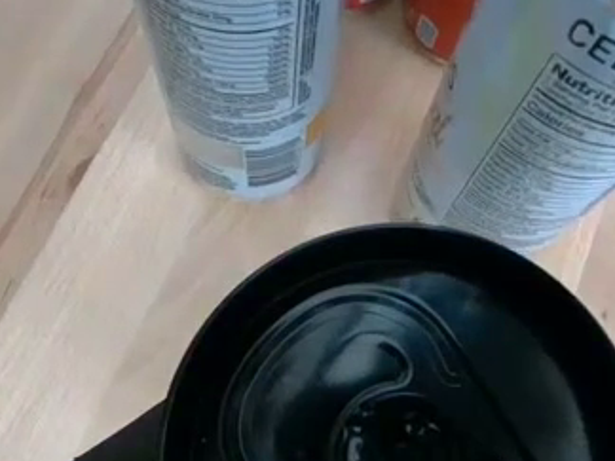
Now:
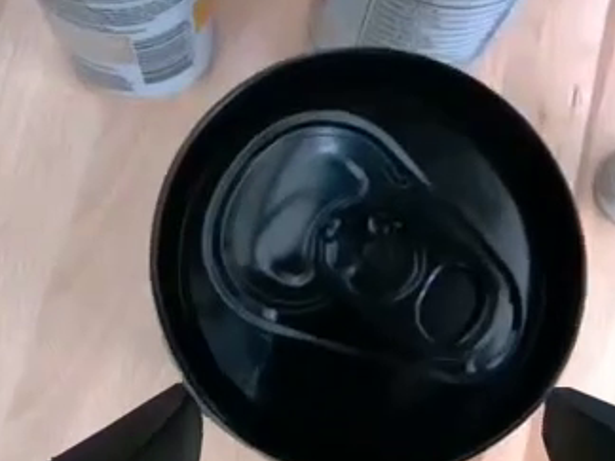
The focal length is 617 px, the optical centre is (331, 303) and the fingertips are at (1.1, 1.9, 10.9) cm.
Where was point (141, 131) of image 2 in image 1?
[236, 227]
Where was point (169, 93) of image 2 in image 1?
[269, 195]
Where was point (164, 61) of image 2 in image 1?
[270, 169]
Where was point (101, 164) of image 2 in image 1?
[192, 255]
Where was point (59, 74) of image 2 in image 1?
[171, 165]
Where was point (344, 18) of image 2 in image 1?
[455, 163]
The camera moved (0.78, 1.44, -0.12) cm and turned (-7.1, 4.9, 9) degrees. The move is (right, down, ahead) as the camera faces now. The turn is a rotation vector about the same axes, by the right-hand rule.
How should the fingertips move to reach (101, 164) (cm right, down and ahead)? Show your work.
In image 1: (192, 255)
Lens distortion: small
Corrected for the turn = (192, 255) rotated by (7.1, -4.9, -9) degrees = (121, 203)
Shift in y = 203 - 164 = 39 px
Pixels from centre = 203 - 303 = -100 px
Depth = (focal length * move down - pixels from centre * move ahead) / shift = (617 * 1.44 - (-100) * (-0.12)) / 39 = (888.48 - 12) / 39 = 876.48 / 39 = 22.5 cm
Right of the camera = (x - centre x) * depth / focal length = (101 - 331) * 22.5 / 617 = -8.4 cm
Down from the camera = (y - centre y) * depth / focal length = (164 - 303) * 22.5 / 617 = -5.1 cm
From the fingertips = (right, down, depth) - fingertips = (-8.4, -5.1, 22.5) - (1.1, 1.9, 10.9) = (-9.5, -7.0, 11.6) cm
Between the fingers? no
